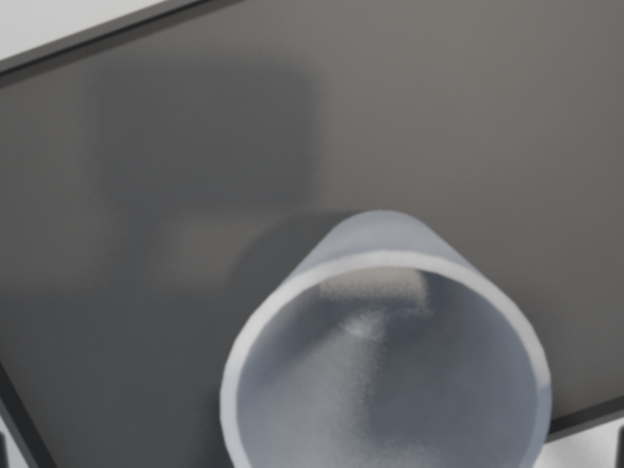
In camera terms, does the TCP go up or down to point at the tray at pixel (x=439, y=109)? up
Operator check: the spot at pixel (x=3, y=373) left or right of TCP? left
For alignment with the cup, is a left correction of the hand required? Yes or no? no
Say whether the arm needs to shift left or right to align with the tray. right
